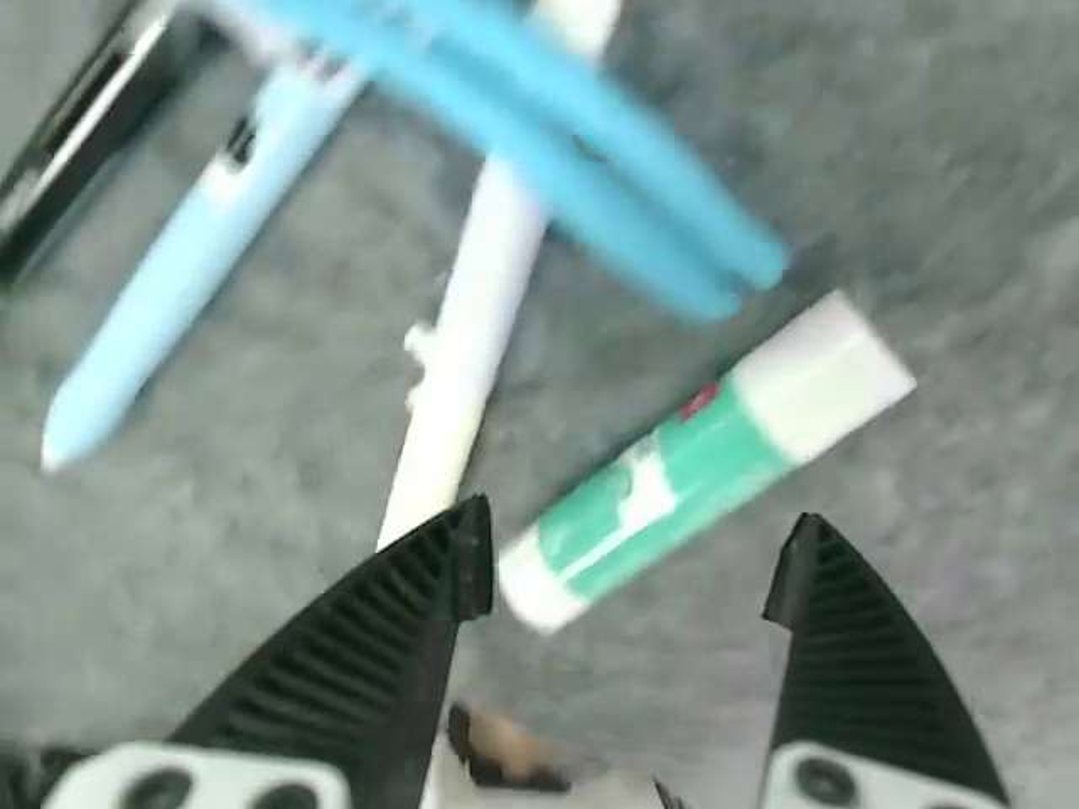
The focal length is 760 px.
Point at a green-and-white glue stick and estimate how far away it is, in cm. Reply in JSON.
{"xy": [826, 375], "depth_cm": 12.6}
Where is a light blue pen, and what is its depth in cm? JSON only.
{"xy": [300, 101], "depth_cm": 11.1}
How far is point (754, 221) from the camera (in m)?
0.123
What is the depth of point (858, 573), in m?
0.109
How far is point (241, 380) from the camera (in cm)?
14.5
